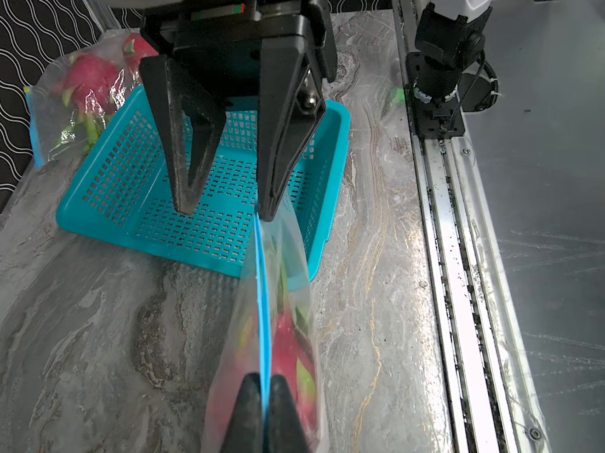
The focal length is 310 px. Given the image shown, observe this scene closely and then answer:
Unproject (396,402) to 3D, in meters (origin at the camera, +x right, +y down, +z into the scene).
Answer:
(0.104, 0.187, 0.369)

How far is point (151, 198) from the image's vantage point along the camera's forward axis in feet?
1.636

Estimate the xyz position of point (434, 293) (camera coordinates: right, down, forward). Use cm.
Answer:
(16.8, 8.0, 42.2)

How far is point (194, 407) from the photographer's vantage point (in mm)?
366

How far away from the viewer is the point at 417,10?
0.683 meters

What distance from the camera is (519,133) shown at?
52.4 centimetres

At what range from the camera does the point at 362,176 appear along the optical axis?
0.504 metres

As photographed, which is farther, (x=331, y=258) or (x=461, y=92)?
(x=461, y=92)

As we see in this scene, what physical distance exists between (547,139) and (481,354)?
0.338 m

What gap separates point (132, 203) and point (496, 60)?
687 mm

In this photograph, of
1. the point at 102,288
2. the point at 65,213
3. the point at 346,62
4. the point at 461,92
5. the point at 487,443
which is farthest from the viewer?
the point at 346,62

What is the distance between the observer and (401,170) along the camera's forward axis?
506 mm

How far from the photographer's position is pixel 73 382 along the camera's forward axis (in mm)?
378

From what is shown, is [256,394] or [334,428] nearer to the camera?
[256,394]

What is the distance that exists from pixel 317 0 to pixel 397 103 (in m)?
0.474

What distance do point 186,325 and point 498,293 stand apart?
0.404 meters

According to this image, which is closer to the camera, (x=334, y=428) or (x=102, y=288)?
(x=334, y=428)

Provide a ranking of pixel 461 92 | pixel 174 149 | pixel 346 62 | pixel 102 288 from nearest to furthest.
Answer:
pixel 174 149 → pixel 102 288 → pixel 461 92 → pixel 346 62

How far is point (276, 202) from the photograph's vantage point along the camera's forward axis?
159 mm

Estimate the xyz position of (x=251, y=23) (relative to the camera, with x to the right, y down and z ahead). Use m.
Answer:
(-0.024, -0.089, 0.140)

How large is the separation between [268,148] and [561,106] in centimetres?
60.5

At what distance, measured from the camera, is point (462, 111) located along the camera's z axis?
1.798 feet

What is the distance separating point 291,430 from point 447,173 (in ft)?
1.647
